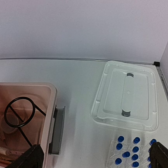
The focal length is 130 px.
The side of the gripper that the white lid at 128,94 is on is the right.
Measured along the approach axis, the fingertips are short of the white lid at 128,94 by 34 cm.
